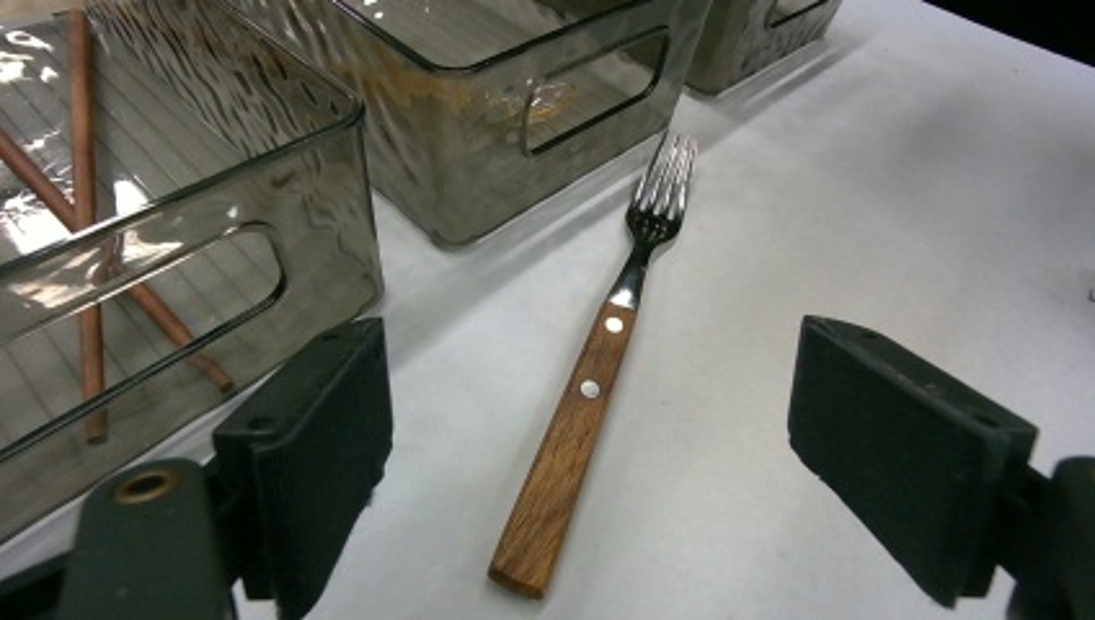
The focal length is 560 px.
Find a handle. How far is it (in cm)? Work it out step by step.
Pixel: (530, 543)
Opposite edges: (543, 440), (589, 456)
Apparent size = √((589 − 543)² + (456 − 440)²) = 49 px
Actual size ≈ 1.4 cm
Depth = focal length × actual size / apparent size = 560 × 1.4 / 49 = 16.0 cm
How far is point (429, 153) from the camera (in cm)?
18.7
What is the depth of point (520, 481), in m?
0.17
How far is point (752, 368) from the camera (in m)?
0.20
